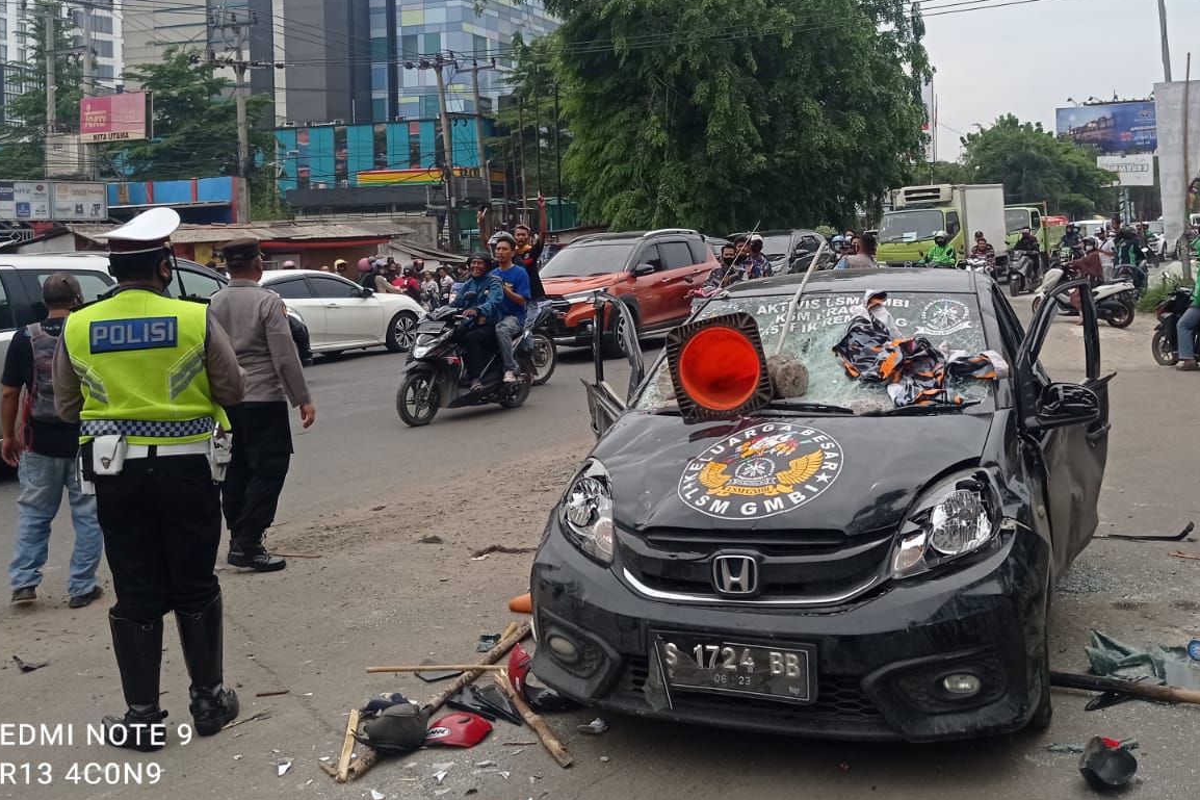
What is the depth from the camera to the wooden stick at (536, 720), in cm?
422.9
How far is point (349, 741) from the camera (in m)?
4.117
